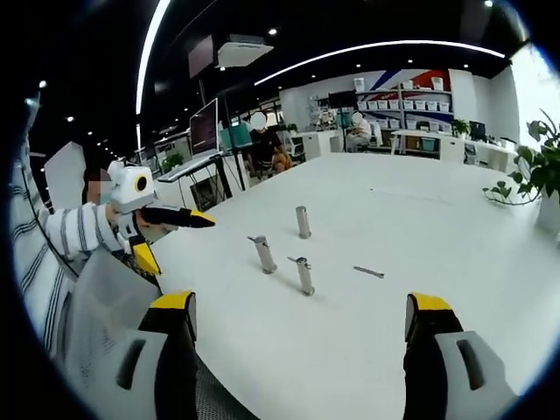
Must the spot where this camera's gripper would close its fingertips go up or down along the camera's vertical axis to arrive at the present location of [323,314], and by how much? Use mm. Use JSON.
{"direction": "down", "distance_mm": 68}

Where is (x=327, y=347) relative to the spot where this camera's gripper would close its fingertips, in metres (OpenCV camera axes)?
(0.037, 0.090, 0.042)

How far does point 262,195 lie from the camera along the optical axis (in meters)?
0.648

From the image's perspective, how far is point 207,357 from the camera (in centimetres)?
16.5

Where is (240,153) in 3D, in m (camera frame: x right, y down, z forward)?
(-0.607, -0.713, 2.046)

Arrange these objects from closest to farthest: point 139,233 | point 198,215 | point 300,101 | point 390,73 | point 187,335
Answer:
point 187,335, point 139,233, point 198,215, point 390,73, point 300,101

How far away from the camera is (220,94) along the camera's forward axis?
156.1cm

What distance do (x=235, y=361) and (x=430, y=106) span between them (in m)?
5.457

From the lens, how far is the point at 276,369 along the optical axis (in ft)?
0.495

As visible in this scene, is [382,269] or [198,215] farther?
[198,215]

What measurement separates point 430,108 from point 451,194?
190.39 inches

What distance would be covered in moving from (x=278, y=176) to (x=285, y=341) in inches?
29.17

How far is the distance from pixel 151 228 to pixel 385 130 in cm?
540.9

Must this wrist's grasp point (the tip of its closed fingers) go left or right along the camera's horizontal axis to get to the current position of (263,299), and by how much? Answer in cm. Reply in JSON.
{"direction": "left", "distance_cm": 4.5}

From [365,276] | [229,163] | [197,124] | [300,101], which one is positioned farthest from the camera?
[300,101]

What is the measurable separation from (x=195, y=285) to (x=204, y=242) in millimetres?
154

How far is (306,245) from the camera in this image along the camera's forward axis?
13.85 inches

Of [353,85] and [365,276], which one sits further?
[353,85]

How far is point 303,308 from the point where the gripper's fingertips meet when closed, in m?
0.121

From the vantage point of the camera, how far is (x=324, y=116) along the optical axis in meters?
4.197

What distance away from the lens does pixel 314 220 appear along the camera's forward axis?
0.431 meters

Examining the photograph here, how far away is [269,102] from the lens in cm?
554.6

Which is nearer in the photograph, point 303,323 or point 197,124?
point 303,323

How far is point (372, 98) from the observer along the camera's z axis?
13.687 feet

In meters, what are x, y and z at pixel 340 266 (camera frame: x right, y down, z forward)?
(0.079, 0.085, 0.285)

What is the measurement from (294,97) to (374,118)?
2.695m

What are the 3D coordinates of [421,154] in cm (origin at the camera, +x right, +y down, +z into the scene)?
(330.7, -152.5, 372.3)
